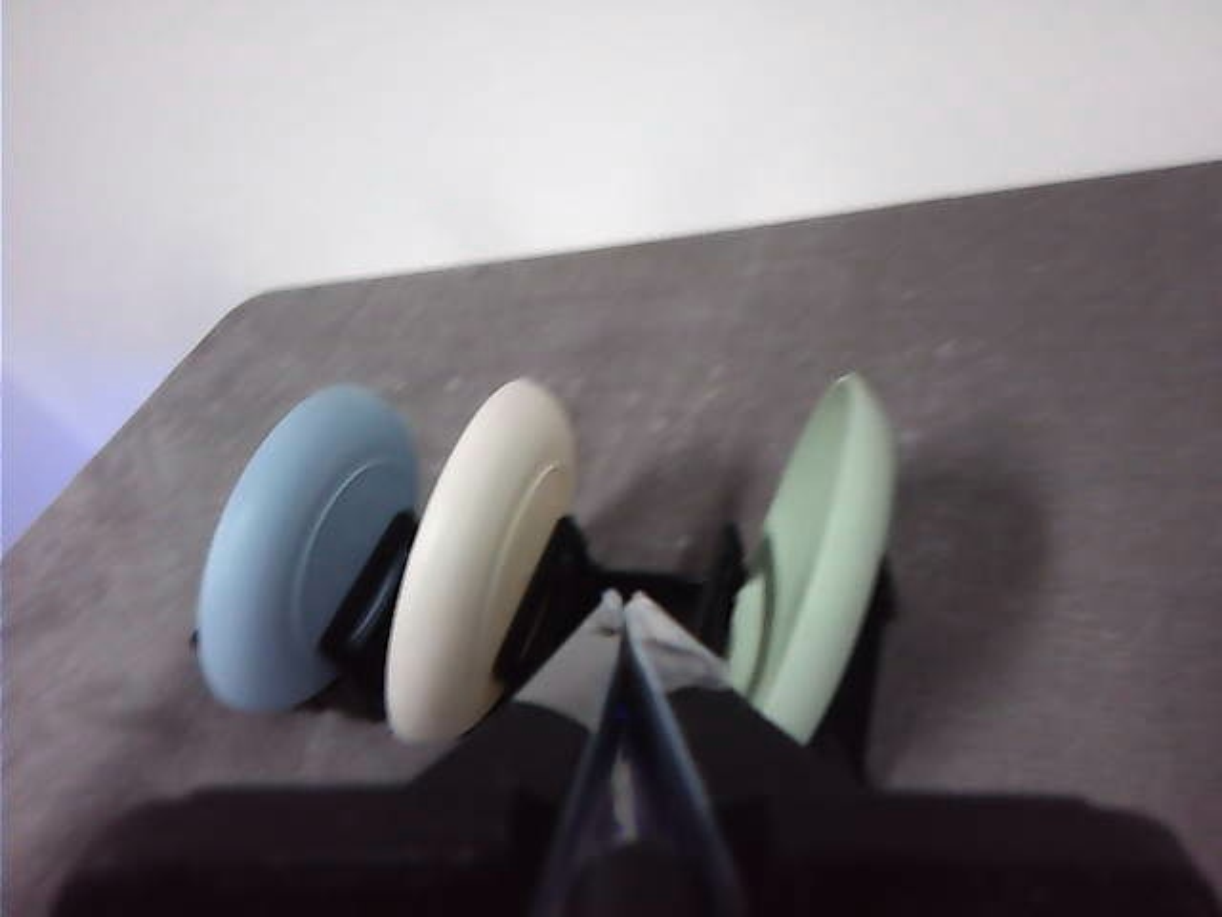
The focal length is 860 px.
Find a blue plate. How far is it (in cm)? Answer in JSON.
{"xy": [329, 478], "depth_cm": 46.6}
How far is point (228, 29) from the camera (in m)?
0.822
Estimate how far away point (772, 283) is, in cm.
72.5
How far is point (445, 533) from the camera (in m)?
0.365
